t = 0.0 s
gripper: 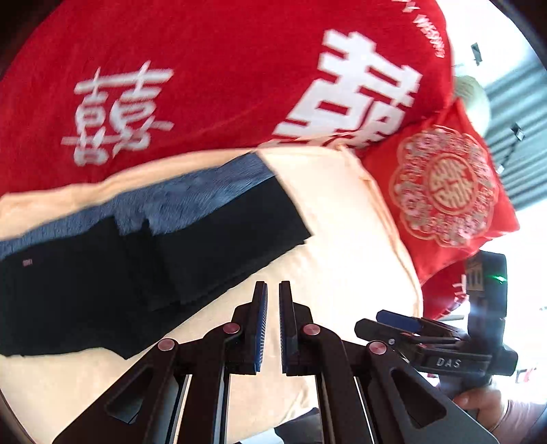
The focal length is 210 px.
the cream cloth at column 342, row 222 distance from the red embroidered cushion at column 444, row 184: 30.2 centimeters
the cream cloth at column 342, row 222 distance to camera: 46.9 centimeters
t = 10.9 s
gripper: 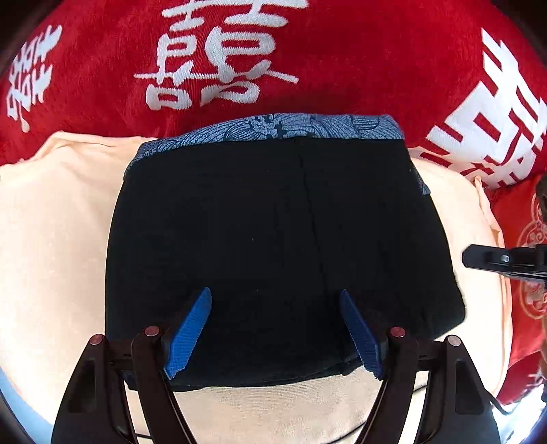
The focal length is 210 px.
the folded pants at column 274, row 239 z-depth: 12.2 centimeters
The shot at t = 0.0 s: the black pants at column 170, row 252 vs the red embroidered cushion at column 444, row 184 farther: The red embroidered cushion
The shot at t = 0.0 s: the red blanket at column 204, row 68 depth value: 21.2 centimeters
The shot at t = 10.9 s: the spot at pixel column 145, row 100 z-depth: 17.0 centimeters
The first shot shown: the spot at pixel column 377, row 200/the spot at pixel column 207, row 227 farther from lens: The spot at pixel column 377, row 200
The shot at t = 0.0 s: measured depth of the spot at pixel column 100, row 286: 22.9 centimeters
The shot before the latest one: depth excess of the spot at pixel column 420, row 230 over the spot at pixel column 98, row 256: 21.1 centimeters
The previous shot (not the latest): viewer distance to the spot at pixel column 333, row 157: 52.6 centimeters
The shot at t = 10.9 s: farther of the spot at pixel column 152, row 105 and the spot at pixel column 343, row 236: The spot at pixel column 152, row 105
